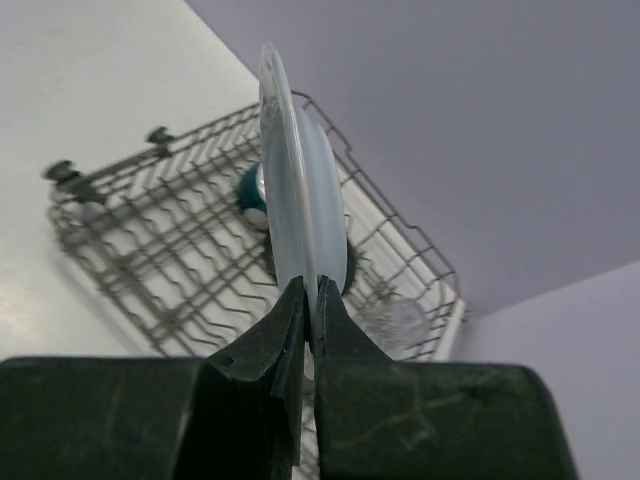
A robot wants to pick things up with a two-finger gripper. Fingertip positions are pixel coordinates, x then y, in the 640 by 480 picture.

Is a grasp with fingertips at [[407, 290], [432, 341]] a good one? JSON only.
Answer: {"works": false, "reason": "slips"}

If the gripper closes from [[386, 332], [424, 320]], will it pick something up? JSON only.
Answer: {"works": true}

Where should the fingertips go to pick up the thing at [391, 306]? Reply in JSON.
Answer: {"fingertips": [[394, 296], [417, 352]]}

